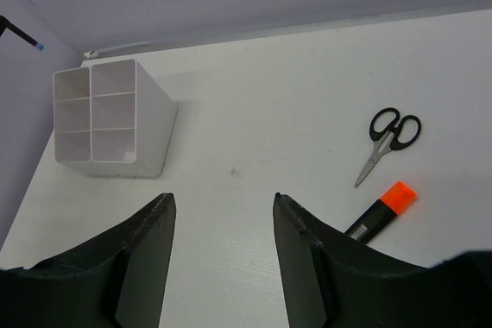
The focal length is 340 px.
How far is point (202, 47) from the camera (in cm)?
66.2
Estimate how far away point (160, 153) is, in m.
0.568
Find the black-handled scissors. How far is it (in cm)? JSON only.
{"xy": [393, 129], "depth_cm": 43.1}
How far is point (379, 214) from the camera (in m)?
0.388
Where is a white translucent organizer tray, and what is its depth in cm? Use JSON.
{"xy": [115, 116], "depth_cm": 59.7}
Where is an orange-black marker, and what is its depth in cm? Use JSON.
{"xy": [400, 196], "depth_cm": 38.6}
